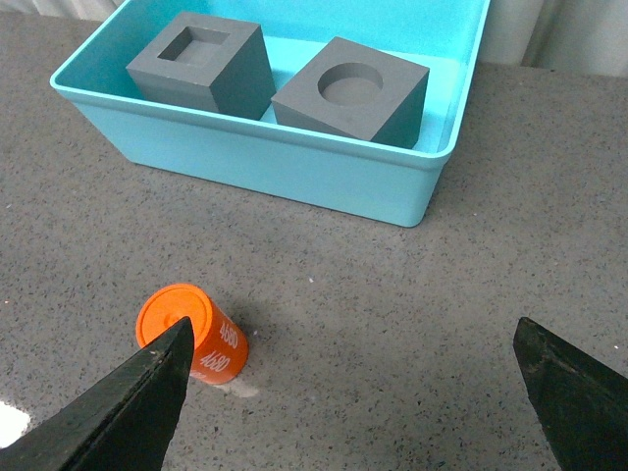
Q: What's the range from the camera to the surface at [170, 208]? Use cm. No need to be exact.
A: 36 centimetres
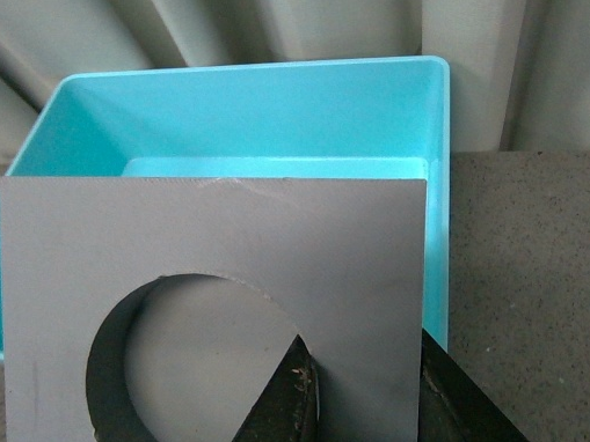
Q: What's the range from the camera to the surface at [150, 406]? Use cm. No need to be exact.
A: 10 centimetres
